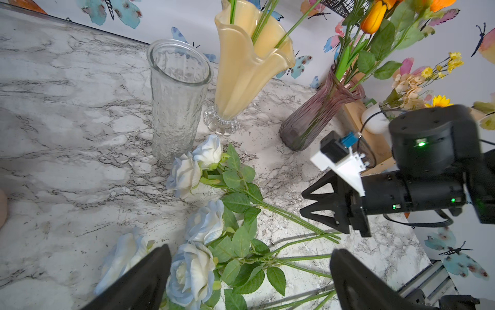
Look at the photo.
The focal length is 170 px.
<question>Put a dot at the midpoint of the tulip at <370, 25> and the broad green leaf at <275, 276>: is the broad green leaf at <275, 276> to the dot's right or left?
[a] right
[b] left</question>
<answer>[b] left</answer>
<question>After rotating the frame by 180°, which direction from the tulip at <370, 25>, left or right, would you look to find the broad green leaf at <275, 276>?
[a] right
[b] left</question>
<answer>[a] right</answer>
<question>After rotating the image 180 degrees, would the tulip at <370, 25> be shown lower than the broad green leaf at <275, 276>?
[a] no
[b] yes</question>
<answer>[b] yes</answer>
